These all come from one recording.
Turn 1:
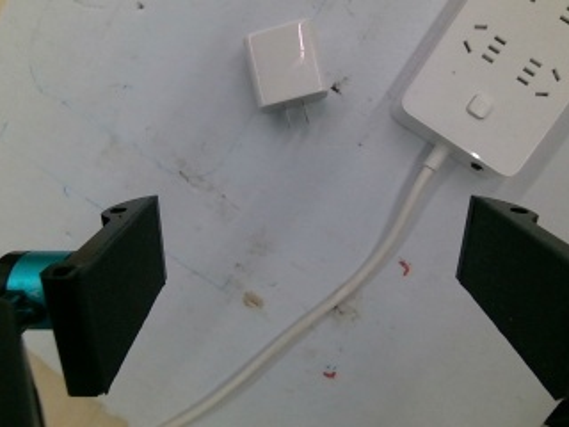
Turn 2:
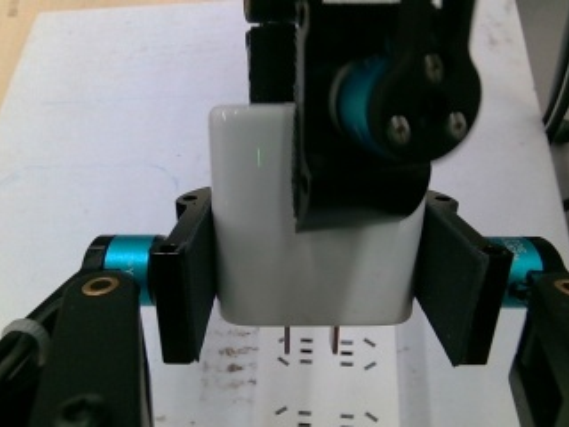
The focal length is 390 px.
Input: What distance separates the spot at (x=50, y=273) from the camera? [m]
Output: 0.310 m
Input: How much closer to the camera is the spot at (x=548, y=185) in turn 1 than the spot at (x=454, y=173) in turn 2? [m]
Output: 0.045 m
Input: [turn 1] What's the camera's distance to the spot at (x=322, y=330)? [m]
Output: 0.280 m
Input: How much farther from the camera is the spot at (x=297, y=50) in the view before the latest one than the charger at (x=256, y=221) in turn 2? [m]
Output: 0.155 m
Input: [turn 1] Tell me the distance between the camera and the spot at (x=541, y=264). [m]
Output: 0.080 m
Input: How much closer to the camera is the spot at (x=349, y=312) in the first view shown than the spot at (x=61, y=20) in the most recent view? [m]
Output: 0.139 m
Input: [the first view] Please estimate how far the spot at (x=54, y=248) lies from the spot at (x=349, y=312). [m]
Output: 0.228 m
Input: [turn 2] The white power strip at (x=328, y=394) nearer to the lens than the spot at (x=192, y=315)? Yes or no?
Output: no
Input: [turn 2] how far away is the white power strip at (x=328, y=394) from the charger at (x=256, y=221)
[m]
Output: 0.184 m
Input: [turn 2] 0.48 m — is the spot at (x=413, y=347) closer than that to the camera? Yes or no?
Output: yes
